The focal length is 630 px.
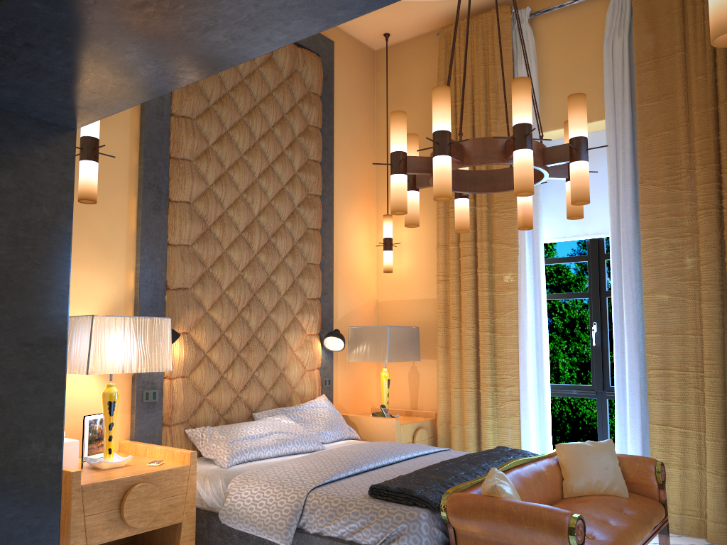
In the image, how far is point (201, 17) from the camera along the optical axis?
1.60m

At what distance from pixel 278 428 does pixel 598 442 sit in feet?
6.77

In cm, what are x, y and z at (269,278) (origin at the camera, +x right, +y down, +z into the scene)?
(-72, -6, 484)

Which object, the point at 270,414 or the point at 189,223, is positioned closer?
the point at 189,223

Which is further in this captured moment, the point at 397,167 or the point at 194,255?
the point at 194,255

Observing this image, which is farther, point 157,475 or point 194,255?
point 194,255

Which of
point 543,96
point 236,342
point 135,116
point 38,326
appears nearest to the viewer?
point 38,326

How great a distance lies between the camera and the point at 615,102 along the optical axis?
186 inches

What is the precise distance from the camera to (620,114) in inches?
183

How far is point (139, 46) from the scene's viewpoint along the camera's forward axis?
1.75 meters

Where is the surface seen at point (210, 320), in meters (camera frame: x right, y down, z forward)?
(-1.05, 0.24, 4.34)

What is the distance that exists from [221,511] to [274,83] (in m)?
3.23

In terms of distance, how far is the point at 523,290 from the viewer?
4.98 metres

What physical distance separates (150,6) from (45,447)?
5.20 ft

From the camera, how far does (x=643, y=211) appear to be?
449 centimetres

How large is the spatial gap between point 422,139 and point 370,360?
215 centimetres

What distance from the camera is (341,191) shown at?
5.72m

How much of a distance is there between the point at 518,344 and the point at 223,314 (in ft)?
7.54

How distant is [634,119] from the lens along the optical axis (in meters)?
4.66

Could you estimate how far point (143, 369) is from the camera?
3.34m

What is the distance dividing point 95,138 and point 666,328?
3772mm

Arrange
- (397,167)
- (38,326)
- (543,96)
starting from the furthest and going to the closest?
(543,96) > (397,167) > (38,326)

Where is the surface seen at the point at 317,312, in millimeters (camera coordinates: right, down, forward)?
(-379, 222, 5205)
